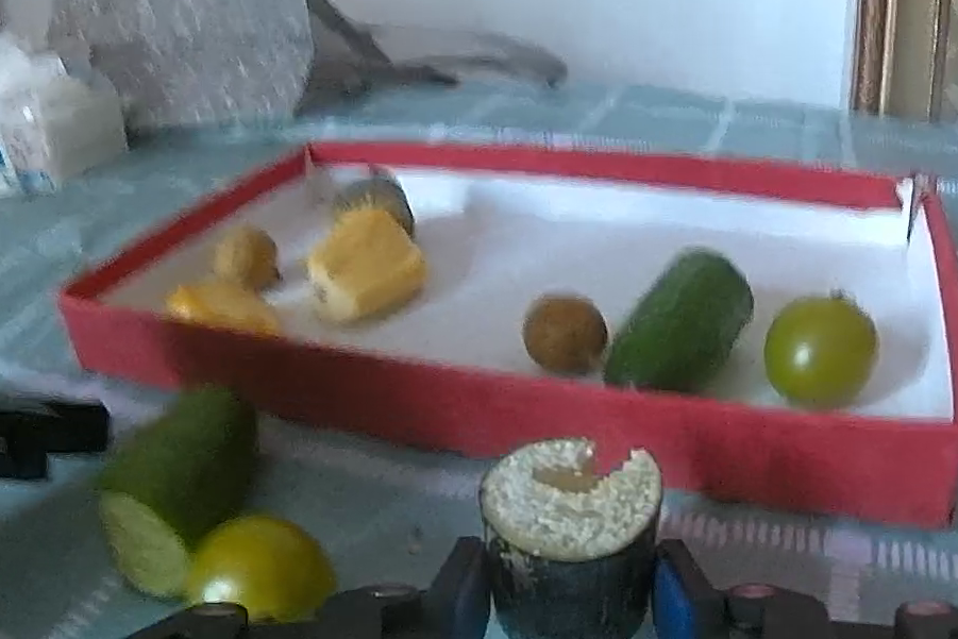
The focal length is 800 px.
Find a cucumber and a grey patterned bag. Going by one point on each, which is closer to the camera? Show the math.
Cucumber: pixel (678, 334), depth ≈ 22.9 cm
Grey patterned bag: pixel (218, 46), depth ≈ 55.2 cm
Comparison: 22.9 < 55.2
Closer to the camera: cucumber
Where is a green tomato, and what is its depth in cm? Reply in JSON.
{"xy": [820, 343], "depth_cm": 22.5}
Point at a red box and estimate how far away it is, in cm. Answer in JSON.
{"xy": [879, 468], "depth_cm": 18.5}
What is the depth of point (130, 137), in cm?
59.0
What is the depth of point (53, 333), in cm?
30.3
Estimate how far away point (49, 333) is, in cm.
30.3
